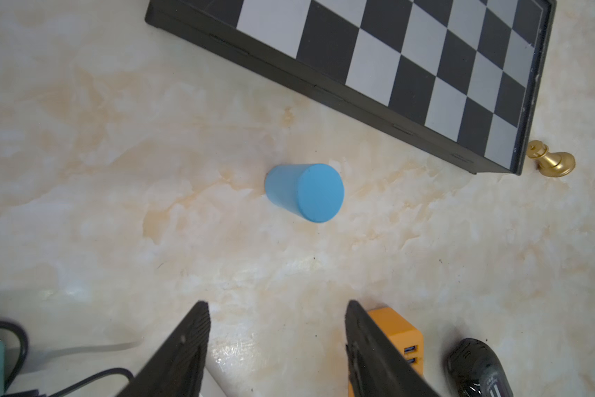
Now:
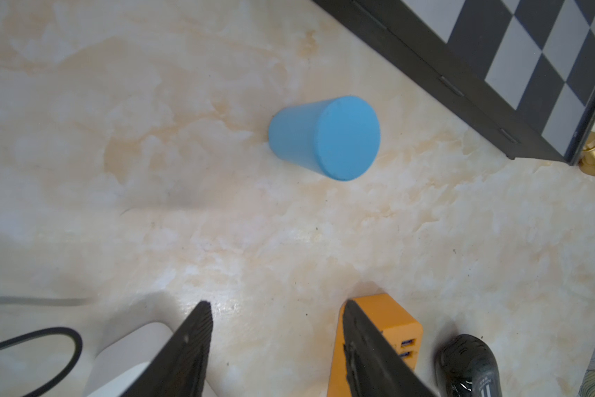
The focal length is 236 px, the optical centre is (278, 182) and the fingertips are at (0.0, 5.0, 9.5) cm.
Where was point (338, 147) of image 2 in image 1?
[313, 200]
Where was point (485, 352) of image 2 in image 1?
[486, 353]
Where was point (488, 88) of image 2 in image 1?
[429, 130]
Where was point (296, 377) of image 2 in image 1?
[314, 396]
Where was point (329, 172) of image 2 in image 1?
[309, 218]
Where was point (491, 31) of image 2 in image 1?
[422, 90]
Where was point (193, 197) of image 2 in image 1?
[211, 247]
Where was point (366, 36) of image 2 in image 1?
[330, 104]
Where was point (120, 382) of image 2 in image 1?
out of view
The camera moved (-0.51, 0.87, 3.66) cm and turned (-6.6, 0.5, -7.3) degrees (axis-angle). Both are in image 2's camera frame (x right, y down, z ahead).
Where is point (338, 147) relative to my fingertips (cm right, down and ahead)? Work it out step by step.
Match in image 1: (313, 200)
Lens distortion: small, but non-square pixels can throw off triangulation
Depth ≈ 8.6 cm
Right of the camera = (x - centre x) * depth / focal length = (338 - 278) * 8.6 / 236 = 2.2 cm
Down from the camera = (y - centre y) * depth / focal length = (147 - 182) * 8.6 / 236 = -1.3 cm
From the fingertips = (right, down, depth) - fingertips = (2.2, -1.3, 8.6) - (0.0, 5.0, 9.5) = (2.2, -6.3, -0.9) cm
If I closed now, would that point be between the fingertips? no
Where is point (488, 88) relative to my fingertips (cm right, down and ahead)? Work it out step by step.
Match in image 1: (429, 130)
Lens distortion: small
Corrected for the turn = (429, 130) rotated by (6.6, -0.5, 7.3) degrees = (438, 121)
Shift in x = 438 - 488 = -50 px
Pixels from centre = 438 - 278 = 160 px
Depth = (focal length * move right - pixels from centre * move ahead) / shift = (236 * (-0.51) - 160 * 3.66) / (-50) = (-120.36 - 585.6) / (-50) = -705.96 / (-50) = 14.1 cm
Right of the camera ≈ 12.6 cm
Down from the camera ≈ -5.2 cm
From the fingertips = (right, down, depth) - fingertips = (12.6, -5.2, 14.1) - (0.0, 5.0, 9.5) = (12.6, -10.2, 4.6) cm
If I closed now, would that point be between the fingertips? no
